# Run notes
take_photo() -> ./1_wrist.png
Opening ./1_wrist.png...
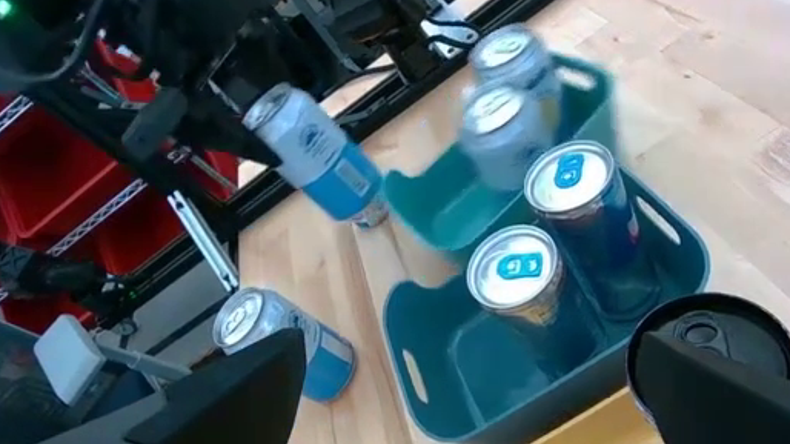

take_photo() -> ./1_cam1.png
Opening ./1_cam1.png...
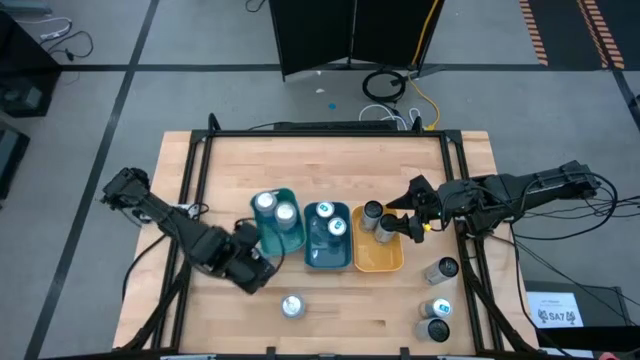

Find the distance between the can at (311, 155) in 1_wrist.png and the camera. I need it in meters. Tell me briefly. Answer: Looks like 0.407 metres.
